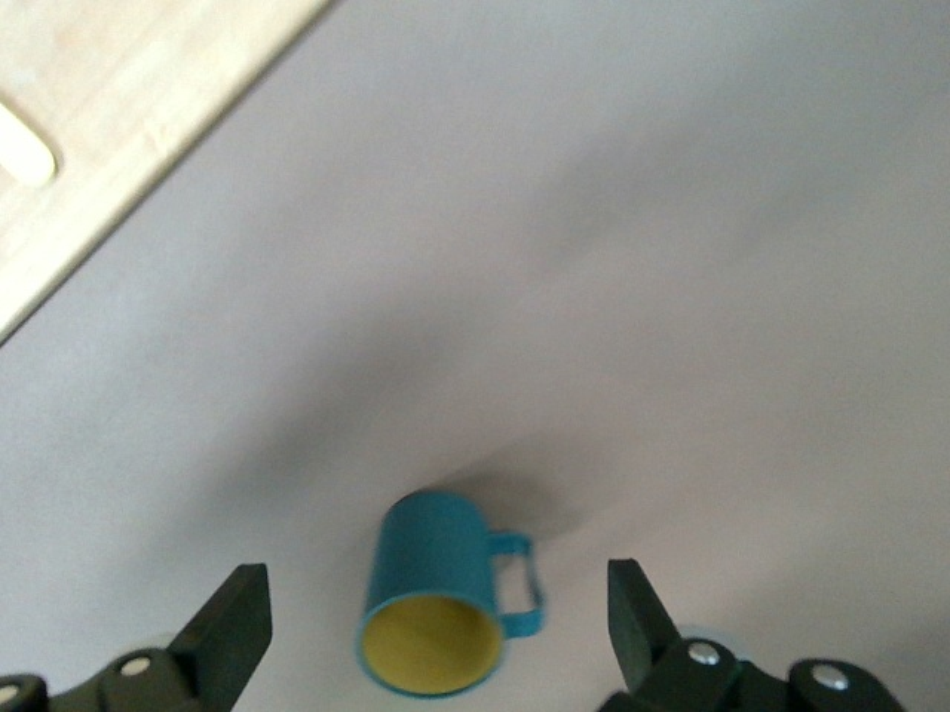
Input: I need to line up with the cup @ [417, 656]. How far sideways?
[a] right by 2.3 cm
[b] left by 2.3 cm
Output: b
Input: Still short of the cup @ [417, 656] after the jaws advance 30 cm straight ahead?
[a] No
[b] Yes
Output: a
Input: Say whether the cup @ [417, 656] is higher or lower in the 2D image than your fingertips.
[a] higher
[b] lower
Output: b
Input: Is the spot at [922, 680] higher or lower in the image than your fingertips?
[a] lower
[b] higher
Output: a
